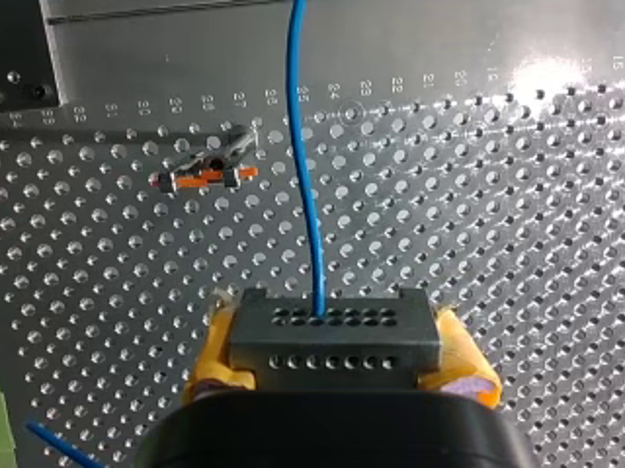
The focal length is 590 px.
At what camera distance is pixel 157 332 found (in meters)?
0.410

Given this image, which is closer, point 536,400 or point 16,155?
point 16,155

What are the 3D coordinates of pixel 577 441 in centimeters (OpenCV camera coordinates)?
(20.0, 15.8, 43.9)

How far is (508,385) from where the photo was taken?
42.7 centimetres

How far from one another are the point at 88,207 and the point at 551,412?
36.2cm

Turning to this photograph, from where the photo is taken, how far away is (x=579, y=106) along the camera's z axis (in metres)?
0.379

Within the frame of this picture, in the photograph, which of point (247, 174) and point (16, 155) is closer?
point (247, 174)

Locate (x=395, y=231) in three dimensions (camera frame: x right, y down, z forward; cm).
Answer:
(5.6, -0.2, 39.7)

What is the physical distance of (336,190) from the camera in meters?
0.391

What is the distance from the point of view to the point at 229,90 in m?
0.372

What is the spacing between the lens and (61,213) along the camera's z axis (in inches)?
15.31

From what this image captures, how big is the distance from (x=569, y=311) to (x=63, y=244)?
1.150ft

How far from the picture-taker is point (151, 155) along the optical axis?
38.1 cm

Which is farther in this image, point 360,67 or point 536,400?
point 536,400

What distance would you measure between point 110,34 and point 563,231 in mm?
318

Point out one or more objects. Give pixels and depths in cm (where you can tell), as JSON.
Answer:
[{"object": "blue cable", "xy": [303, 166]}, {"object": "orange clip", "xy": [208, 174], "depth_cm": 22.6}, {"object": "grey connector block", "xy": [334, 326]}]

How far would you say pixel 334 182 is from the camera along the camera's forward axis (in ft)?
1.270

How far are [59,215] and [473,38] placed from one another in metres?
0.287
